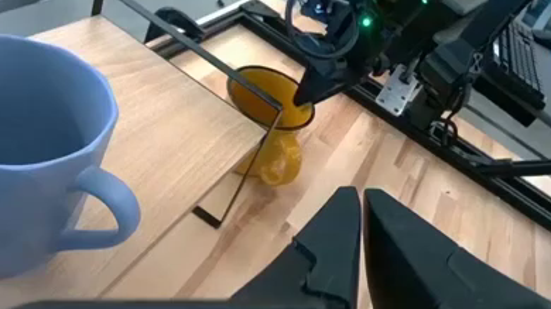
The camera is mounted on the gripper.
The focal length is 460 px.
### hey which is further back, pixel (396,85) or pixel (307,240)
pixel (396,85)

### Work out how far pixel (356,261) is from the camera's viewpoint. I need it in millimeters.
70

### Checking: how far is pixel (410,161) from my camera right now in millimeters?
760

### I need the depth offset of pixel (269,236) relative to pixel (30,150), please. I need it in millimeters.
267

